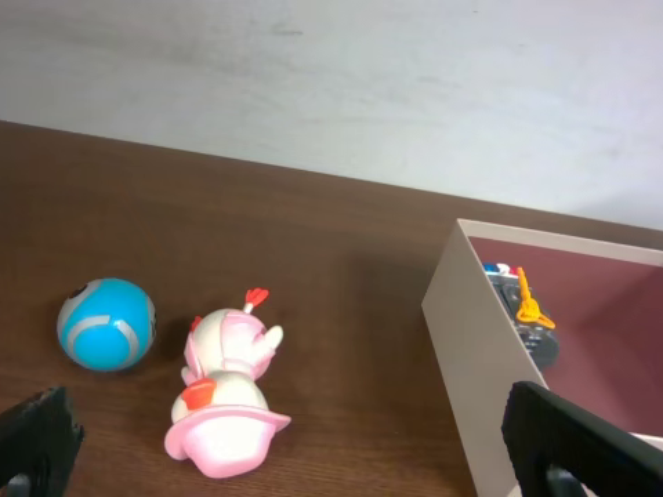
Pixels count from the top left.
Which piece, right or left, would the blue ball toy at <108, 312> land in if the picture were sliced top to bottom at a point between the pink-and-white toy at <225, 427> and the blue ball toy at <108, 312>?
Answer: Left.
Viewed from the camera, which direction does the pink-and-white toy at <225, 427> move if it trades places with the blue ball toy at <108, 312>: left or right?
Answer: Left.
